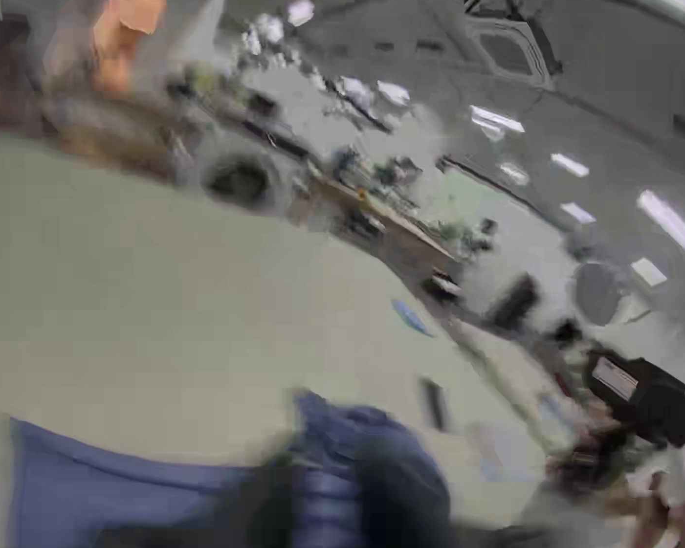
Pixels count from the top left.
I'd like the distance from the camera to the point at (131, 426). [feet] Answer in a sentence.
The image puts the point at (131, 426) at a depth of 0.7 feet.
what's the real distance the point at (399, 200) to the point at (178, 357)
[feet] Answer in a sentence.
The Euclidean distance from the point at (399, 200) to the point at (178, 357) measures 15.7 feet.
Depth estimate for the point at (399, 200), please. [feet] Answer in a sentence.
The camera is separated from the point at (399, 200) by 15.6 feet.
